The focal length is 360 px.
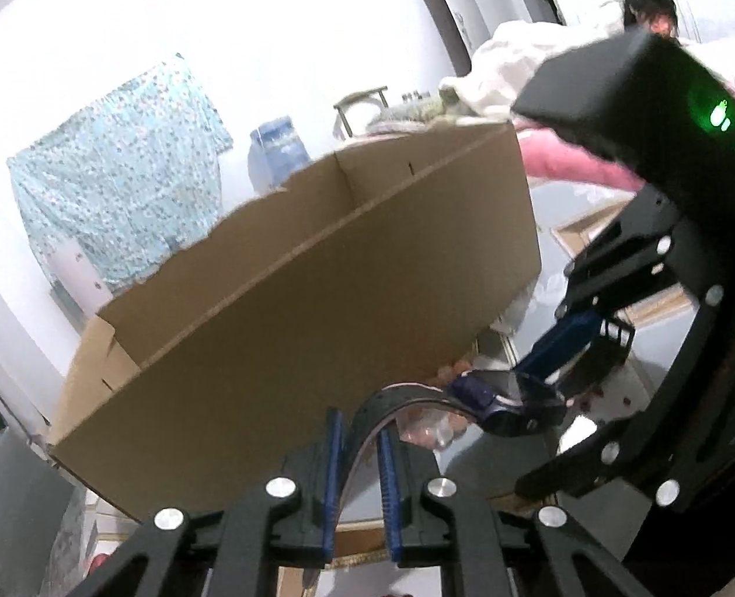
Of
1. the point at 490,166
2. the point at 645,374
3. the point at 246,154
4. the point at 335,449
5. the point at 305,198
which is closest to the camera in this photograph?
the point at 335,449

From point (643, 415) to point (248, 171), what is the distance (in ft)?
7.06

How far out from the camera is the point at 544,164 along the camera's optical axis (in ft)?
1.23

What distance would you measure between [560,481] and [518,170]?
16.7cm

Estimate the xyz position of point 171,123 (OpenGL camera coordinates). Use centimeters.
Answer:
(-107.6, 101.5, -163.0)

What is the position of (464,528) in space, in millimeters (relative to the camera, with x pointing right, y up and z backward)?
(21, -46, -61)

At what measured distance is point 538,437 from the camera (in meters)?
0.14

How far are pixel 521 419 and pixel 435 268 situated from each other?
0.08 meters

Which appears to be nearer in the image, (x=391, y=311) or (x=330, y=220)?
(x=391, y=311)

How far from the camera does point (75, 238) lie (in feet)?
4.87

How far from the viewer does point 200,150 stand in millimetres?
1759

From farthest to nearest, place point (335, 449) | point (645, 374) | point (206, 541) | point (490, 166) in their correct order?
1. point (490, 166)
2. point (645, 374)
3. point (335, 449)
4. point (206, 541)

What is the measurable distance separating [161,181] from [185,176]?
0.14m

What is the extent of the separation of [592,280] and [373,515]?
14.8cm

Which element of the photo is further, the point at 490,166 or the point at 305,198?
the point at 305,198

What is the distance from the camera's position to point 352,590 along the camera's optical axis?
111mm

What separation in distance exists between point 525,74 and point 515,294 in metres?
0.51

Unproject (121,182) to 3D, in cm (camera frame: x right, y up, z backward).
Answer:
(-134.2, 68.2, -157.4)

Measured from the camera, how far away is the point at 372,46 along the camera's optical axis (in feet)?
6.55

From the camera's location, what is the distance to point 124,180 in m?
1.58

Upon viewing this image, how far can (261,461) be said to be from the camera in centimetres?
15.4

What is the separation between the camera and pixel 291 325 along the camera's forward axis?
141mm

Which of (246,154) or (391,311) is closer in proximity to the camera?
(391,311)
